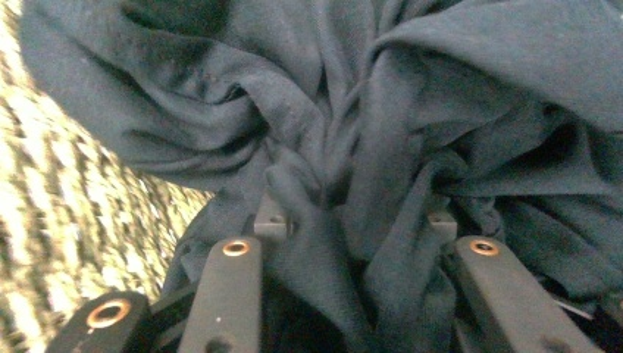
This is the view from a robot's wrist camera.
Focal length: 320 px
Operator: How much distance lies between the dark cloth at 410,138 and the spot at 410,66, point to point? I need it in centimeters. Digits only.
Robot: 1.8
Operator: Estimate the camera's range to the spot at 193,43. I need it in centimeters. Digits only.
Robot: 9.4
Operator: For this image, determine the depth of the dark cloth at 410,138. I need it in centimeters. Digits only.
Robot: 7.9
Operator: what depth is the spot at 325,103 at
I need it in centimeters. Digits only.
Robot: 10.1
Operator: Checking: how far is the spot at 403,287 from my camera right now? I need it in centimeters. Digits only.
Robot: 6.6
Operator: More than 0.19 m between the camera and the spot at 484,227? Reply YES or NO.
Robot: NO
